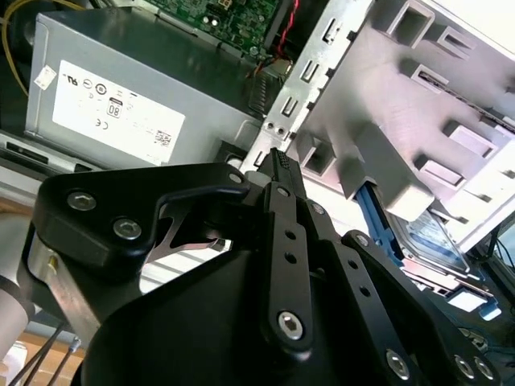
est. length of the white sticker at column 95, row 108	8 cm.
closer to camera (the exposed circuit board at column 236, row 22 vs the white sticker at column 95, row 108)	The white sticker.
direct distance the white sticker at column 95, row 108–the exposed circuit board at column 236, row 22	17 cm.
